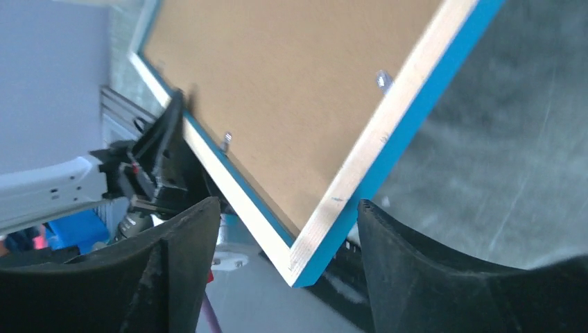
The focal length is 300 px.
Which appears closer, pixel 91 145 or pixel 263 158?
pixel 263 158

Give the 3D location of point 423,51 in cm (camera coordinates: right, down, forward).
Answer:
(5.5, -5.0, 13.2)

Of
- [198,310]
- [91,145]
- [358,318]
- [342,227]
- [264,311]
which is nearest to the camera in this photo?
[198,310]

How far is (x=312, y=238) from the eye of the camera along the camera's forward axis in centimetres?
16.0

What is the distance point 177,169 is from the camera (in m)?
0.260

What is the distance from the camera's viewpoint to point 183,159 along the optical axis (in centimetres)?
27.8

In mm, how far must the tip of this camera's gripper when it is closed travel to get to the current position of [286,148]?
56

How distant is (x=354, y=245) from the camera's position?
1.338ft

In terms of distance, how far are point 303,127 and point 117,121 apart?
0.677 m

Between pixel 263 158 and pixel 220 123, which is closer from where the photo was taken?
pixel 263 158

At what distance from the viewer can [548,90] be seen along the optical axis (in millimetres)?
260

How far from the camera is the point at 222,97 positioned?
10.14 inches

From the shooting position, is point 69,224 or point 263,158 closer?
point 263,158

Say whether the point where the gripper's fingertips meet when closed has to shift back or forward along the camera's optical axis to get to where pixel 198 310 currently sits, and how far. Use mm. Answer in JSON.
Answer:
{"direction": "back", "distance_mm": 33}

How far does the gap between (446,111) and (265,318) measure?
464mm

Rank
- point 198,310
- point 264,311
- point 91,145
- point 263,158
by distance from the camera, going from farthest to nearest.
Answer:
point 91,145 > point 264,311 > point 263,158 > point 198,310

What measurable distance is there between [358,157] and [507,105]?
0.218 m

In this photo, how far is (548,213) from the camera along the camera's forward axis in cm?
27.8

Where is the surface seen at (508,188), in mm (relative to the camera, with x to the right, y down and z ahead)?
(205, 23, 292)

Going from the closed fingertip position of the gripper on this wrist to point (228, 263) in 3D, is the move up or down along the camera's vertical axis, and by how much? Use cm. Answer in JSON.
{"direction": "down", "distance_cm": 5.9}

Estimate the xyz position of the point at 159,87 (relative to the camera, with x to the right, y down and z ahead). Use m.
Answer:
(-0.153, -0.084, 0.326)

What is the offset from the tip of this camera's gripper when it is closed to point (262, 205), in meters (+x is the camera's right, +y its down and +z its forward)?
(-0.019, 0.008, 0.050)

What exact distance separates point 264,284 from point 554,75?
485 millimetres

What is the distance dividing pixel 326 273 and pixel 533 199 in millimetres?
273

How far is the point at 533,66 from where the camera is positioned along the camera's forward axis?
0.262 meters

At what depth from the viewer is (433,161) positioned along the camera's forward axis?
12.89 inches

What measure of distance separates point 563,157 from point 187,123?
341mm
